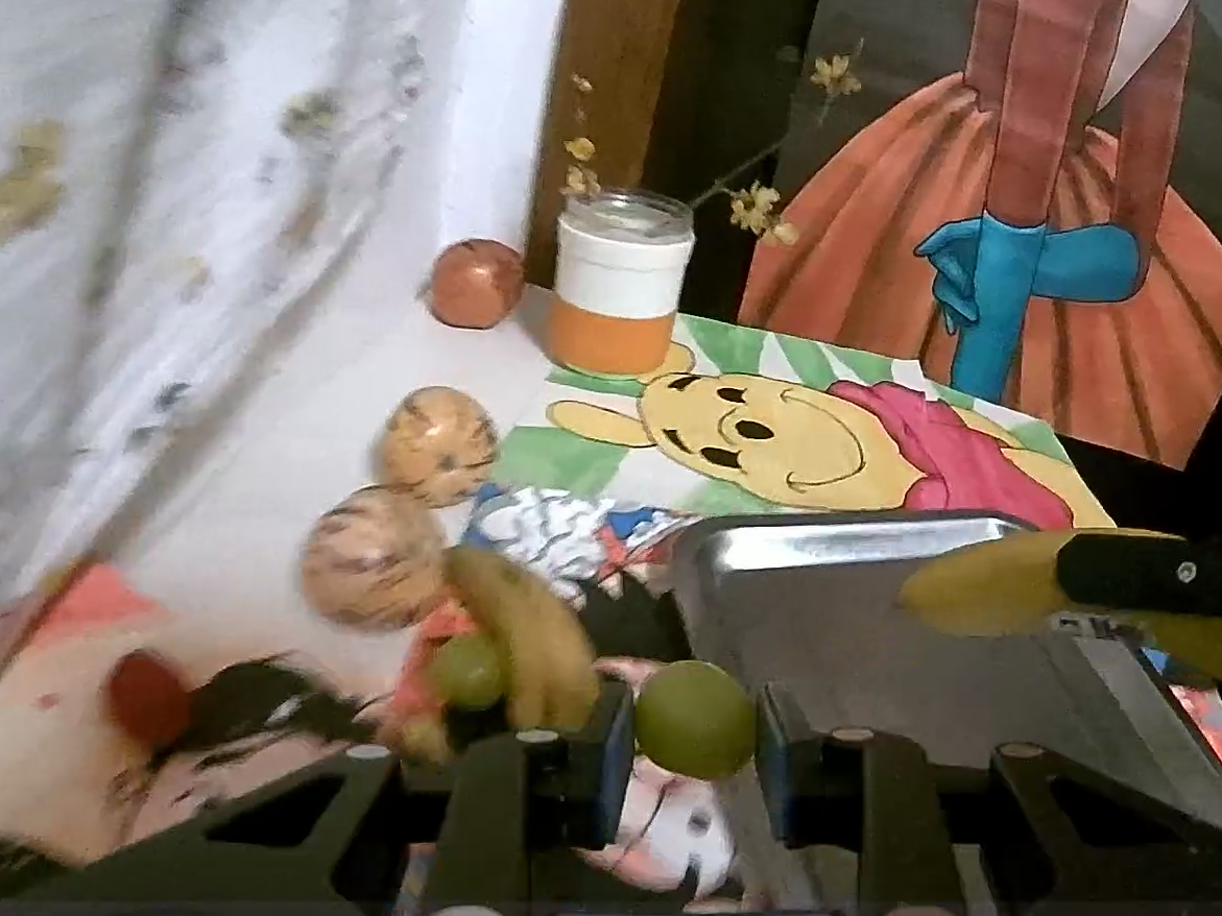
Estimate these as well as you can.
Query: If you tore the picture into two strips with a vertical tear separating the green grape @ (694, 716) from the reddish fruit @ (149, 702), which strip would the reddish fruit @ (149, 702) be on, the left or right strip?
Result: Left.
Query: To list the reddish fruit @ (149, 702) after the green grape @ (694, 716) when naming things across the image from one edge to the other, which edge, left or right, do you begin at?
Result: Right.
Query: Standing equally far from each, which of the reddish fruit @ (149, 702) or the orange-and-white jar would call for the shorter focal length to fill the shot?
Result: The orange-and-white jar.
Query: Suppose the wrist-camera picture is spun 180 degrees. Of the orange-and-white jar or the reddish fruit @ (149, 702), which ends up closer to the image's top?
Result: The reddish fruit.
Query: If both were identical tools, which would look smaller to this wrist camera, the orange-and-white jar or the green grape @ (694, 716)?
Result: The orange-and-white jar.
